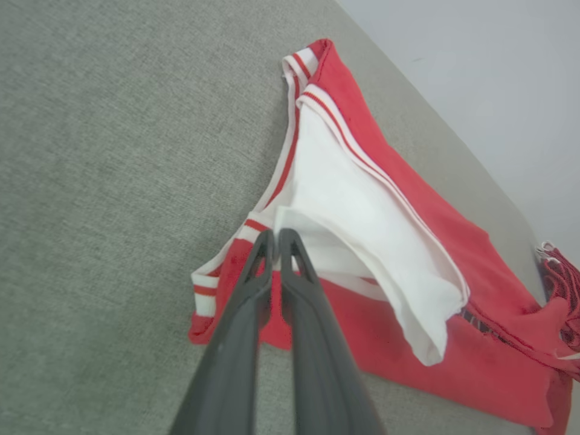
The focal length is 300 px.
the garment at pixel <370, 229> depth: 168 millimeters
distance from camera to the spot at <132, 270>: 112 millimeters
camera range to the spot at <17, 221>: 94 millimeters
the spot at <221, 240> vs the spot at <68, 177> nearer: the spot at <68, 177>
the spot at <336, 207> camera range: 159 millimeters
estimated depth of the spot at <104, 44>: 129 millimeters
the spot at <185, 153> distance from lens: 138 millimeters
